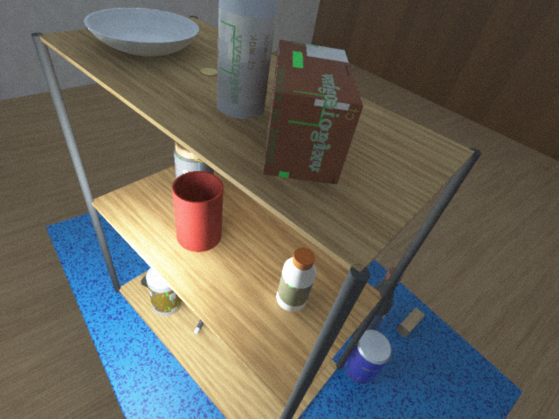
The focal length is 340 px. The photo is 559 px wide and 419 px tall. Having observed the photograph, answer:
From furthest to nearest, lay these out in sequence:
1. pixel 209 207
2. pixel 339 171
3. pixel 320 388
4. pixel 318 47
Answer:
pixel 320 388
pixel 209 207
pixel 318 47
pixel 339 171

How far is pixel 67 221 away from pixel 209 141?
0.83 m

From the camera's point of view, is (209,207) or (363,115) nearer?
(363,115)

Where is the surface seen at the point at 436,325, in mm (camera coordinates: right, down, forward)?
(405, 299, 879)

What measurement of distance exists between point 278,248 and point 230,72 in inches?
13.84

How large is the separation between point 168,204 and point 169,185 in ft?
0.19

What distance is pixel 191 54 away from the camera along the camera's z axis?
1.500 feet

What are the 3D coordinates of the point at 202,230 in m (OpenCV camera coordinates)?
(-0.123, 0.033, 0.541)

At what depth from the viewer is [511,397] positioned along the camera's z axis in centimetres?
76.9

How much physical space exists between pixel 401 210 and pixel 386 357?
20.05 inches

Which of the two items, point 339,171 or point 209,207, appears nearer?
point 339,171

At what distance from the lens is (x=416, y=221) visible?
2.20m

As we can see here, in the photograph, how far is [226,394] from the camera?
0.68 meters

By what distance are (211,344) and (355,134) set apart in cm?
59.2

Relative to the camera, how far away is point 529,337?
1.68 metres

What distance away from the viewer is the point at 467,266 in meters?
1.97

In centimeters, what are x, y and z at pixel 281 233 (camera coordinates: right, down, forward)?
(0.4, 4.5, 63.5)

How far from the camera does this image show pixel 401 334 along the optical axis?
0.84 meters

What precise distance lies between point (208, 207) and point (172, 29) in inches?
10.13

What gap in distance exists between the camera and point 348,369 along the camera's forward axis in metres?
0.74

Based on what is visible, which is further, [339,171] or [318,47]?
[318,47]

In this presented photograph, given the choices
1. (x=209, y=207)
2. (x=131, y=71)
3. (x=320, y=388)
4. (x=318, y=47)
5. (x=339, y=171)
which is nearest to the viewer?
(x=339, y=171)

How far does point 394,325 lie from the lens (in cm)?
86.1
